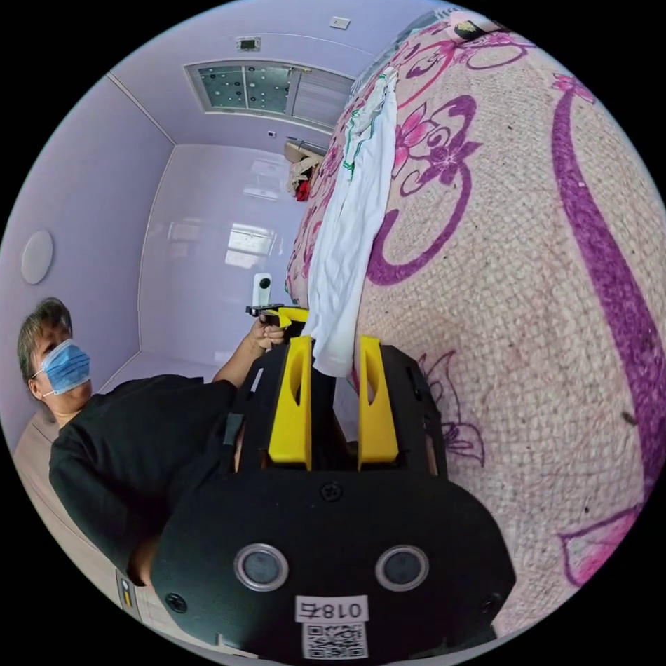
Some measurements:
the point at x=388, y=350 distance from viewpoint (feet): 0.3
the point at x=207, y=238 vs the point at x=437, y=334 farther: point at x=207, y=238
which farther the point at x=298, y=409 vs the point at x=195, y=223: point at x=195, y=223
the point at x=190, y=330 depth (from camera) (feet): 8.0
